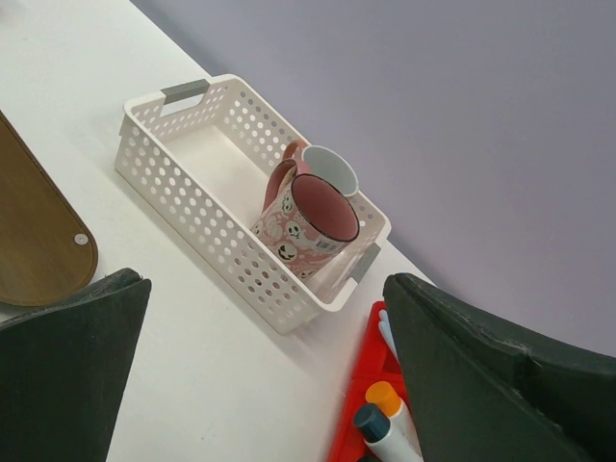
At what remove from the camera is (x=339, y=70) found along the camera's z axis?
614 millimetres

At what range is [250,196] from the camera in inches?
21.56

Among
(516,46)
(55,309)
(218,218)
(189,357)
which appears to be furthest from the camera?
(516,46)

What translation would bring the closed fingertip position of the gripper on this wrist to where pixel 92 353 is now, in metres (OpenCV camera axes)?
(-0.039, 0.014, -0.048)

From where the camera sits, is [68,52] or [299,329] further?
[68,52]

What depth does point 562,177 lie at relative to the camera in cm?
55.7

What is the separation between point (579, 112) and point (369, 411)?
0.429m

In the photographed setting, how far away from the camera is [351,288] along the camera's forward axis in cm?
42.9

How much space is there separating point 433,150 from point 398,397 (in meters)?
0.353

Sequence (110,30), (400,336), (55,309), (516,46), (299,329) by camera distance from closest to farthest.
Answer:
(55,309)
(400,336)
(299,329)
(516,46)
(110,30)

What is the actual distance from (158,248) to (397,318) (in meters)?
0.336

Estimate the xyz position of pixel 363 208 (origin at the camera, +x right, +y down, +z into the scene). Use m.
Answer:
(0.072, -0.030, 0.557)

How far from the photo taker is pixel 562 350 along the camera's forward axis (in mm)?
82

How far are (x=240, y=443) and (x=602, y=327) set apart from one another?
546 millimetres

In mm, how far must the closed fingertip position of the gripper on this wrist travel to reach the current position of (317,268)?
284

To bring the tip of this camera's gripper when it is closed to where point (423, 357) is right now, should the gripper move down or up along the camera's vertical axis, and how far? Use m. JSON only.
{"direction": "down", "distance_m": 0.018}

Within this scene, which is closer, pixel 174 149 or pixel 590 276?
pixel 174 149

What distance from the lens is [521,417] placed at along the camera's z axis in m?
0.075

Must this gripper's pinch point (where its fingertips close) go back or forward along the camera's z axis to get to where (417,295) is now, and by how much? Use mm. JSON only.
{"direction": "back", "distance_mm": 25}

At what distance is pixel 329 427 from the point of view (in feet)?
1.364

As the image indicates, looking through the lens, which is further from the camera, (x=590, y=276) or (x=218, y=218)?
(x=590, y=276)

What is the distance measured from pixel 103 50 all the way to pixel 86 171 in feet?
0.784

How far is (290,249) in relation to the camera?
40.6 cm

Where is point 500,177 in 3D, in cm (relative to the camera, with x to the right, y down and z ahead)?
(26.2, -7.3, 58.8)

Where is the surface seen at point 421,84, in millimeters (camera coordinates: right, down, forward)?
(152, -199, 576)

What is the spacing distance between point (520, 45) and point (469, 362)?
533 millimetres

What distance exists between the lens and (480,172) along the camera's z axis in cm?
59.6
